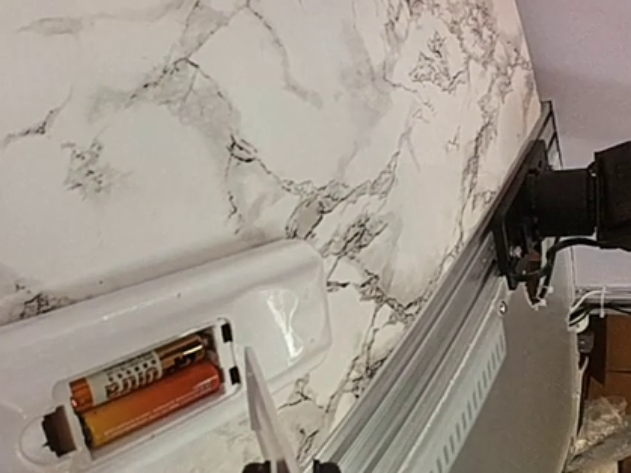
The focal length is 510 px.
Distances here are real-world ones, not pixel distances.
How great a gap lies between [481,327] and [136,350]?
0.939 feet

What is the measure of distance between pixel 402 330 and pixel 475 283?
0.355ft

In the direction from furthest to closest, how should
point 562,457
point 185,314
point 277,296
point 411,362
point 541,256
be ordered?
point 562,457, point 541,256, point 411,362, point 277,296, point 185,314

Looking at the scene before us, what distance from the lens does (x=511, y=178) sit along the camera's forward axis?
1.420 feet

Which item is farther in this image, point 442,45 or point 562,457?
point 562,457

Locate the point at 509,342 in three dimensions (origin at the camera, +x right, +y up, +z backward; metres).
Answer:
(0.169, -0.093, -0.416)

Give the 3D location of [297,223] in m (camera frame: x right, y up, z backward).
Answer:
(-0.007, 0.005, -0.199)

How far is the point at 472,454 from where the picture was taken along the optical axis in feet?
1.15

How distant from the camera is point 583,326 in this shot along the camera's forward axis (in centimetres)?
69.0

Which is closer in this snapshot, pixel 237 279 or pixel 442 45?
pixel 237 279

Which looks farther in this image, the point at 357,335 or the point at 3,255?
the point at 357,335

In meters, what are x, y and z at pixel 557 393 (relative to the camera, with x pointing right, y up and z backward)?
(0.322, -0.209, -0.603)

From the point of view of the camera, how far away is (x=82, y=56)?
0.13 metres

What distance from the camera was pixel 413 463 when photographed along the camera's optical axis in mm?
274

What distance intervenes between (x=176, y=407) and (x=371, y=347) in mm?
130

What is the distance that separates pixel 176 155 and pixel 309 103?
0.241 ft

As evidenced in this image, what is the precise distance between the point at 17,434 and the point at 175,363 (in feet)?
0.15

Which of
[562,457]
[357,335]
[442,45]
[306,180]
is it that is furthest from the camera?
[562,457]

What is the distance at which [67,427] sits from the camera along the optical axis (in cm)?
10.2

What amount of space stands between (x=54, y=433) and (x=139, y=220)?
6.7cm

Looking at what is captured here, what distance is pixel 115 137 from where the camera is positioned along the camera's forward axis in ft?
0.45

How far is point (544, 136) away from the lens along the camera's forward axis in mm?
550

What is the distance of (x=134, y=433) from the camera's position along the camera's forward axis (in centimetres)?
11.8
